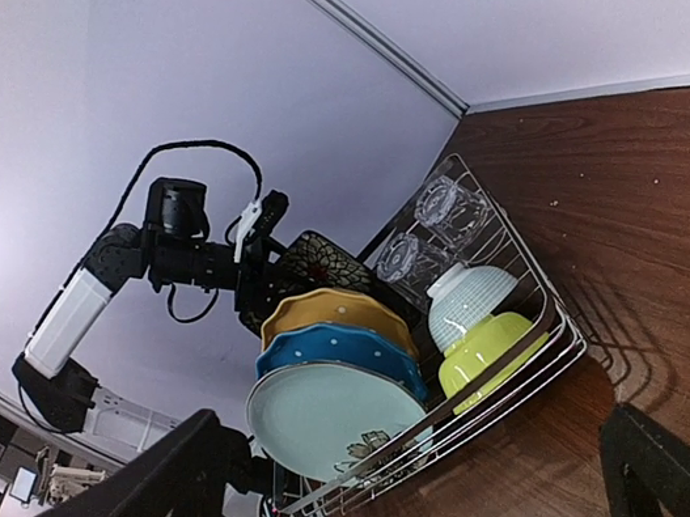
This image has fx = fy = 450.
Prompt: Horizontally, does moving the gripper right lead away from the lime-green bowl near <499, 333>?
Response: No

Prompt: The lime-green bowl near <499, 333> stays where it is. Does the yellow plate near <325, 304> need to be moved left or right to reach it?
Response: right

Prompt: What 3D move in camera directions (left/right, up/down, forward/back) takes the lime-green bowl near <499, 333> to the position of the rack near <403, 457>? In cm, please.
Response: left by 8.0, down by 14.2, forward by 3.5

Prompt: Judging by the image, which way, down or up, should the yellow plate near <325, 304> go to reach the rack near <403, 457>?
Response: down

